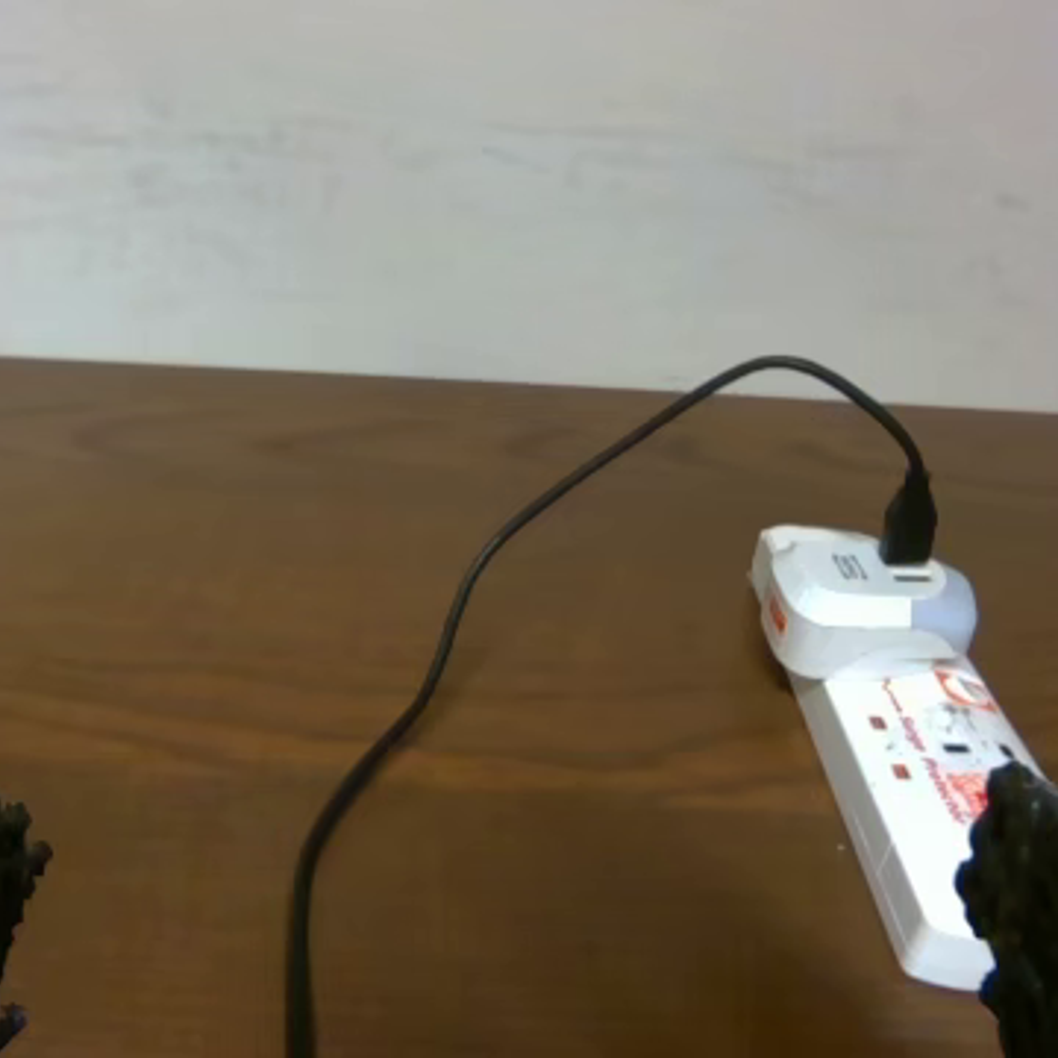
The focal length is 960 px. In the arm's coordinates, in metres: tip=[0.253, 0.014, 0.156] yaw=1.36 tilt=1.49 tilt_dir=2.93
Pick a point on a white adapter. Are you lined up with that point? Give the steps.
White adapter: pixel (871, 621)
Going straight down, the gripper lands: below the picture
Gap right in the picture: about 0.139 m
Gap up in the picture: about 0.209 m
Picture right, in the arm's axes = (cos(yaw), sin(yaw)) = (cos(1.36), sin(1.36)) = (0.209, 0.978)
Picture up, in the arm's axes = (-sin(yaw), cos(yaw)) = (-0.978, 0.209)
Move = gap right * picture right + gap up * picture up = 0.139 * (0.209, 0.978) + 0.209 * (-0.978, 0.209) = (-0.175, 0.180) m
New position = tip + move = (0.253, 0.014) + (-0.175, 0.180) = (0.078, 0.194) m
Distance to move = sqrt((-0.175)^2 + 0.180^2) = 0.251 m
Lined up (within 0.02 m)? 0.251 >= 0.02, so no
